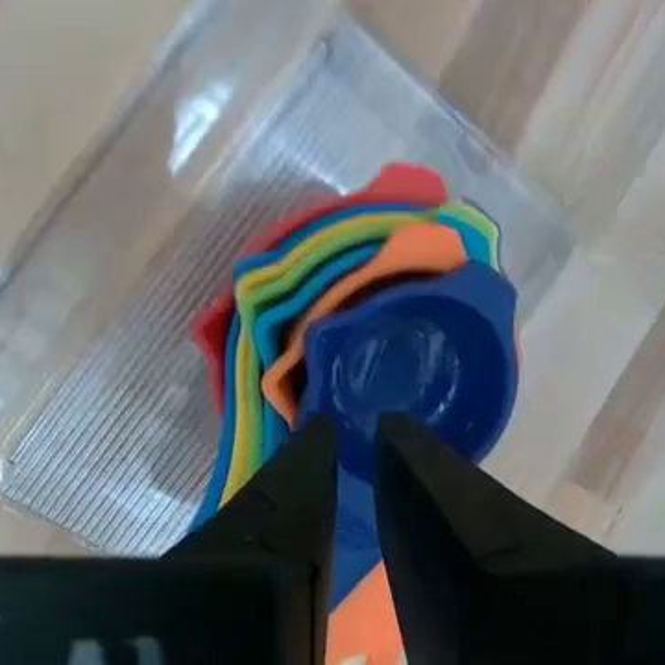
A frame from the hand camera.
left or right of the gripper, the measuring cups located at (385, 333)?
It's right for the measuring cups located at (385, 333).
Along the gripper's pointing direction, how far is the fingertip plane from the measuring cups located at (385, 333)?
I'd say 1.5 in.
